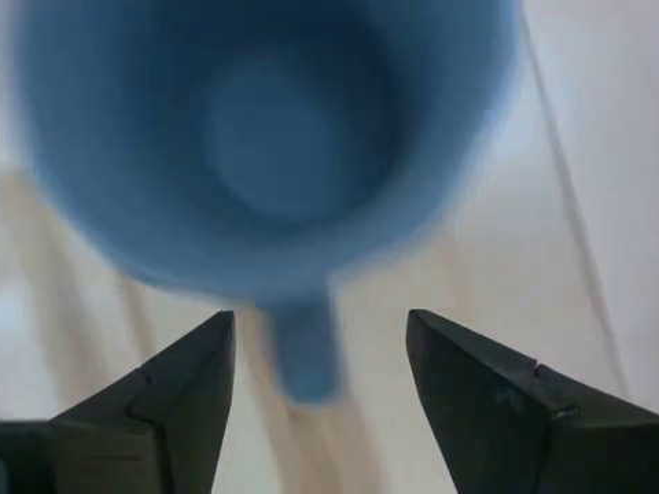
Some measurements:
(1) Straight-line from the fingertips, is the handle at most 4 in away? Write 1 for yes and 0 for no.
Solution: 1
(2) On screen, is the blue-grey mug positioned down or up compared with the handle?
Solution: up
(3) Holding the gripper in place, would the blue-grey mug need a rightward shift to come in line with it? Write 1 for yes and 0 for no.
Solution: 1
